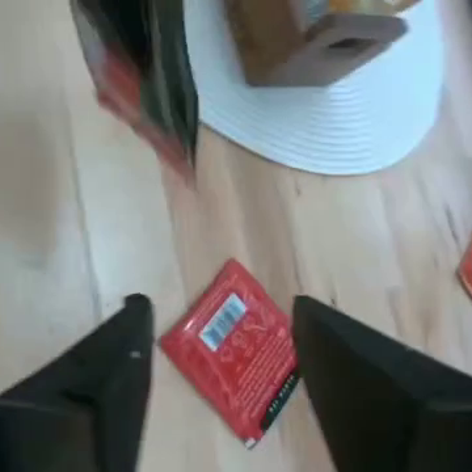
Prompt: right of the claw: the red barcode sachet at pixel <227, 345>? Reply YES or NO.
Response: YES

